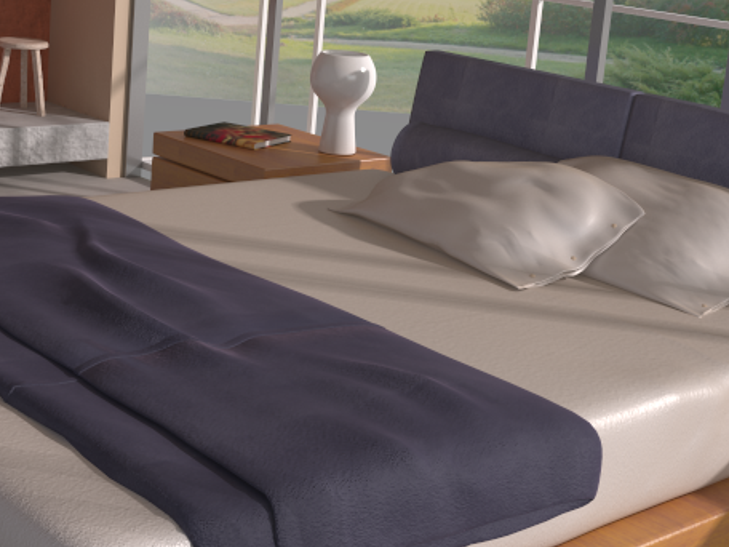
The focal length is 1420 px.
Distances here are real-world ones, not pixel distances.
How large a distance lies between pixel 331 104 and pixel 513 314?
1742 mm

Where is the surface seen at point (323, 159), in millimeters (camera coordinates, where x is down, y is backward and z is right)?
(-381, -4698, -136)

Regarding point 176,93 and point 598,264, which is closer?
point 598,264

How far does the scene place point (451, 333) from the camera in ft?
9.85

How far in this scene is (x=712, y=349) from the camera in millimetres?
3062

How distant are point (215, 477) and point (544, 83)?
235 cm

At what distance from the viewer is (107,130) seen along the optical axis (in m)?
6.60

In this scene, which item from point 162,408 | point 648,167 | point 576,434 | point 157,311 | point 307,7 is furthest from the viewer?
point 307,7

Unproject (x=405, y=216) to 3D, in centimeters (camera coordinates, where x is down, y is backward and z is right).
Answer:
(-15, -372, 11)

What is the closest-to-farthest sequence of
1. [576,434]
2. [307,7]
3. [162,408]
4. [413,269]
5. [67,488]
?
[67,488]
[162,408]
[576,434]
[413,269]
[307,7]

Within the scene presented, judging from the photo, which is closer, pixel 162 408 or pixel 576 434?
pixel 162 408

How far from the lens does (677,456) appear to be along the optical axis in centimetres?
285

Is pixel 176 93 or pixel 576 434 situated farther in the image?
pixel 176 93

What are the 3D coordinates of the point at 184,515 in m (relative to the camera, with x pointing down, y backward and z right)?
(0.35, -2.06, -0.26)

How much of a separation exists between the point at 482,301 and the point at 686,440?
602mm

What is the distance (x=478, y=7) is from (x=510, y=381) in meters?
21.2

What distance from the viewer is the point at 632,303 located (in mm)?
3350

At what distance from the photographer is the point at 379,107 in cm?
2371

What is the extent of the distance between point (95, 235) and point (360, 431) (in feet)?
4.07

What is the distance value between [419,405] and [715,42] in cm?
2234

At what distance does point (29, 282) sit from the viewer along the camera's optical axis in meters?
2.97

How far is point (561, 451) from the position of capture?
99.3 inches

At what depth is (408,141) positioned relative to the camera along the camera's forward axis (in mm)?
4385
